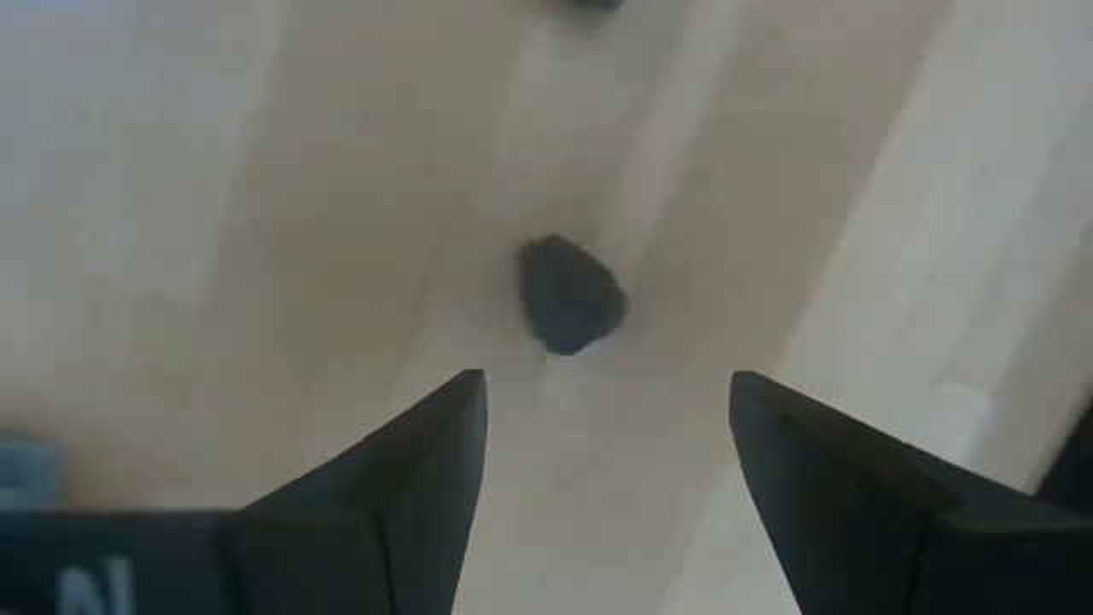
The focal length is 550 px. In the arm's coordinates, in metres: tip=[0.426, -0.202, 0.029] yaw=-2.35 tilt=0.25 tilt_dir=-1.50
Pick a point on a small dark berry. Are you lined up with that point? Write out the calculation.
Small dark berry: pixel (569, 294)
Where the gripper would land: (568, 360)
Gap right in the picture ≈ -0.001 m
Gap up in the picture ≈ 0.018 m
Picture right, in the arm's axes = (cos(yaw), sin(yaw)) = (cos(-2.35), sin(-2.35)) = (-0.703, -0.711)
Picture up, in the arm's axes = (-sin(yaw), cos(yaw)) = (0.711, -0.703)
Move = gap right * picture right + gap up * picture up = -0.001 * (-0.703, -0.711) + 0.018 * (0.711, -0.703) = (0.014, -0.012) m
New position = tip + move = (0.426, -0.202) + (0.014, -0.012) = (0.440, -0.214) m
Distance to move = sqrt(0.014^2 + (-0.012)^2) = 0.018 m
Lined up (within 0.02 m)? 0.018 < 0.02, so yes
